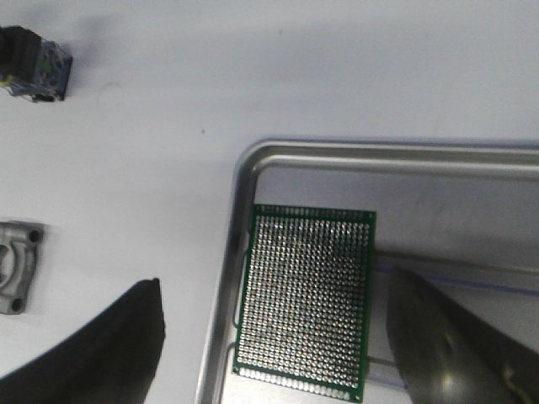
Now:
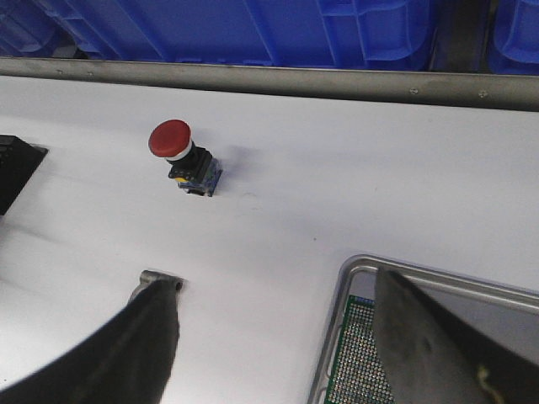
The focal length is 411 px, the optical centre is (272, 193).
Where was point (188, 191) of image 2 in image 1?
[32, 99]
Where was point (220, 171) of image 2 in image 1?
[68, 60]
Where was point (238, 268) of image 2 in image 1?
[109, 195]
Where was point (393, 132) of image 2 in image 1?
out of view
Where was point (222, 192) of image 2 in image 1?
[77, 90]
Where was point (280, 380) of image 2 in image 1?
[177, 340]
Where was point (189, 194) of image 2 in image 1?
[35, 103]
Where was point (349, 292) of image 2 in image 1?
[254, 201]
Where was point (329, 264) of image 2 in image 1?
[225, 164]
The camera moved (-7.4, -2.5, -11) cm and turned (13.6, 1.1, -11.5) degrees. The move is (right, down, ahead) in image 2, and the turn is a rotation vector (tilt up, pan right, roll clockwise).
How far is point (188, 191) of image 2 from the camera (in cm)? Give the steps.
In image 1: (32, 99)
Lens distortion: small
Corrected for the turn = (32, 99) rotated by (-13.6, -1.1, 11.5) degrees = (44, 152)
Disparity in x = 44 − 188 = -144 px
Pixels from centre = 44 − 272 = -228 px
Depth = (focal length × move right − pixels from centre × move ahead) / disparity = (411 × (-7.4) − (-228) × (-11)) / (-144) = (-3041.4 − 2508) / (-144) = -5549.4 / (-144) = 38.5 cm
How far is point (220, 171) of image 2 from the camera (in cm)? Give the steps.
In image 1: (68, 60)
Lens distortion: small
Corrected for the turn = (68, 60) rotated by (-13.6, -1.1, 11.5) degrees = (90, 124)
Disparity in x = 90 − 220 = -130 px
Pixels from centre = 90 − 272 = -182 px
Depth = (focal length × move right − pixels from centre × move ahead) / disparity = (411 × (-7.4) − (-182) × (-11)) / (-130) = (-3041.4 − 2002) / (-130) = -5043.4 / (-130) = 38.8 cm
